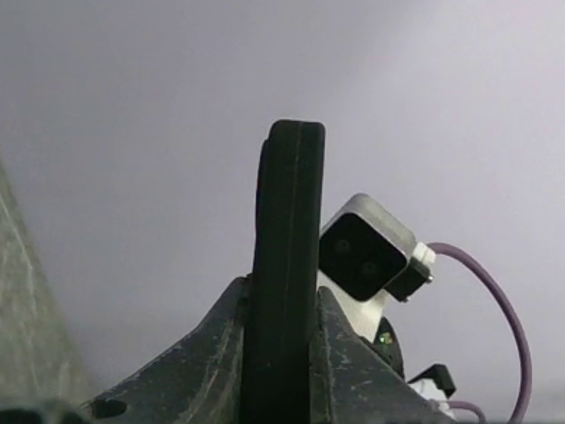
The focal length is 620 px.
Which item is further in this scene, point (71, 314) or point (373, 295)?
point (71, 314)

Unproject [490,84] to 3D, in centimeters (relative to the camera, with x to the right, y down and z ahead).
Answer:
(29.7, -18.2, 86.9)

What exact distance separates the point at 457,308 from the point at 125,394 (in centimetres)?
86.7

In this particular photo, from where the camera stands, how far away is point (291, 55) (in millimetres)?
846

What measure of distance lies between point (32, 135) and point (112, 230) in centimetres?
16.6

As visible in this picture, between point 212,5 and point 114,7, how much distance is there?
0.13 meters

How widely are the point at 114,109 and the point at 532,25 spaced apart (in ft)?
1.96

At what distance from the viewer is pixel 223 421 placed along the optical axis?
8.2 centimetres

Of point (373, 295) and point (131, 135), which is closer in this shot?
point (373, 295)

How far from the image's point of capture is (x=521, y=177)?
0.88 meters

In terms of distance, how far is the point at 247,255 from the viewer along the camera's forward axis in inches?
33.58

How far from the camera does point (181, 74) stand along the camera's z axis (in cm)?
84.6

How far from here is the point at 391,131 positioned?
0.86m

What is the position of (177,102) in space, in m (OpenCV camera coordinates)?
(-0.140, -0.147, 0.847)

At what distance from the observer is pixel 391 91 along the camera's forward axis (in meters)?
0.86

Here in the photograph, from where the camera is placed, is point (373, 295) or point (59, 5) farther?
point (59, 5)

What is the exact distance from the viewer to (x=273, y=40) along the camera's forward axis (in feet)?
2.77

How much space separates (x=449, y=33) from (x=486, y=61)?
2.62 inches

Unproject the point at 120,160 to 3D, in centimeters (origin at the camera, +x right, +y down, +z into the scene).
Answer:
(-21.7, -7.0, 84.9)

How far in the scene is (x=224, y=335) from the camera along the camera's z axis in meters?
0.11

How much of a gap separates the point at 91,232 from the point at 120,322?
12.9cm
